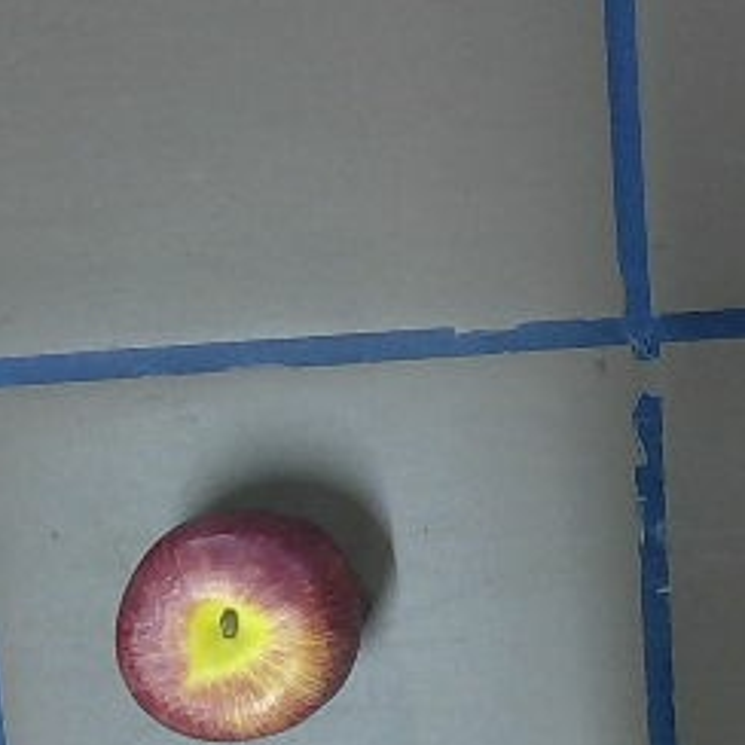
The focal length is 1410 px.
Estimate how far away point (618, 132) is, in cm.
46.4
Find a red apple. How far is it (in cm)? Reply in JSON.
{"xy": [239, 630], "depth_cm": 44.0}
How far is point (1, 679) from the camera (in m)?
0.503
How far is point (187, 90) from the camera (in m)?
0.464
